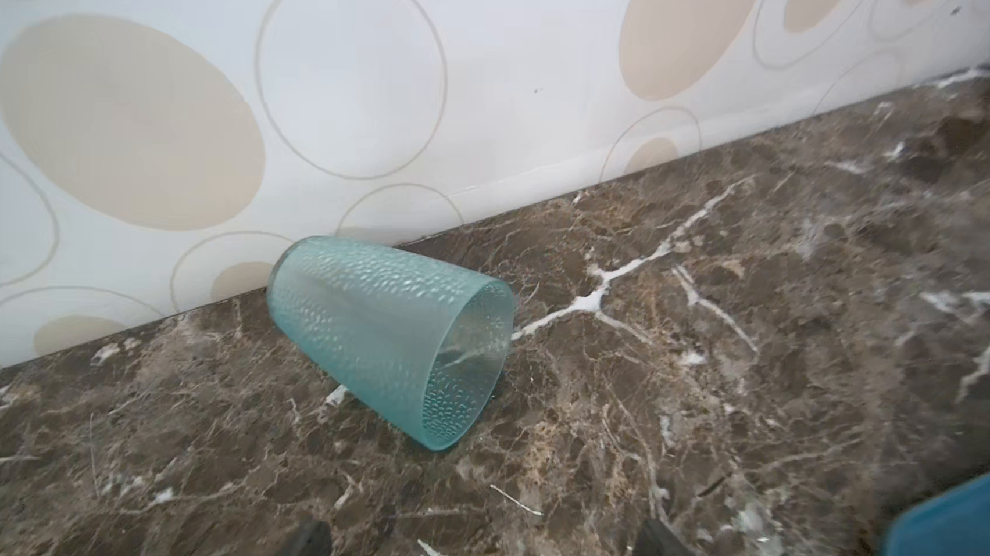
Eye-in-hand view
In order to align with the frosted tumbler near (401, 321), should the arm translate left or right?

left

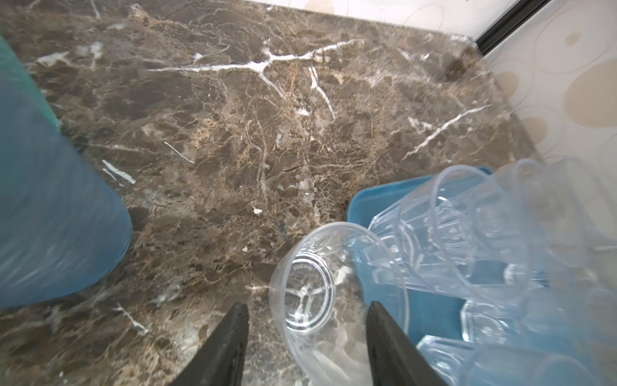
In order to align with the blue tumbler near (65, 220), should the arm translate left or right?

left

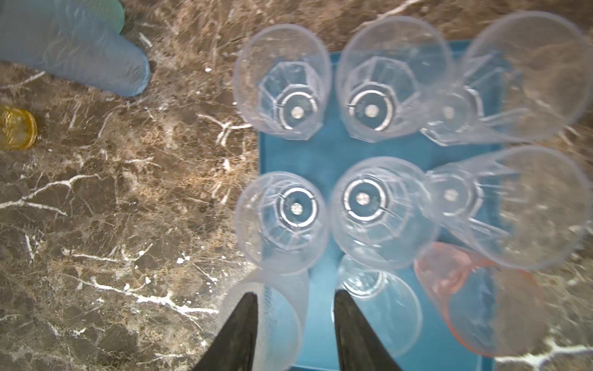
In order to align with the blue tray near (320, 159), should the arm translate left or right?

right

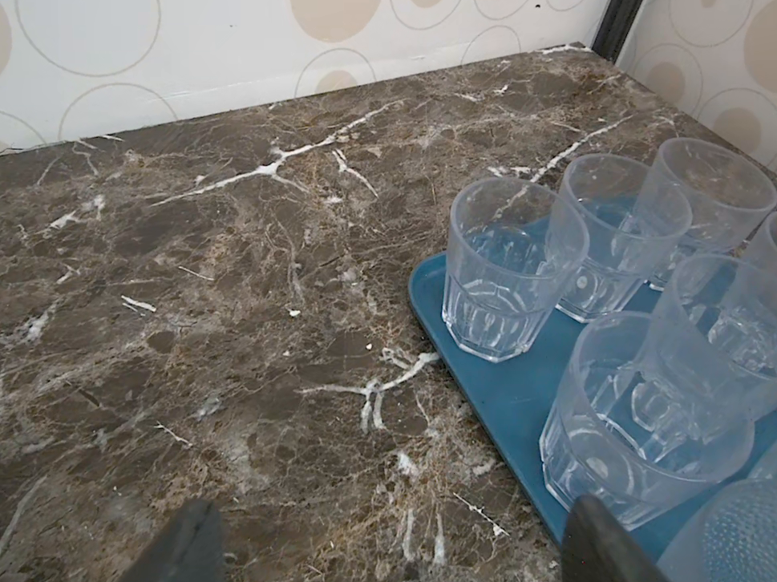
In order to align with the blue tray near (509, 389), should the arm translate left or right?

right

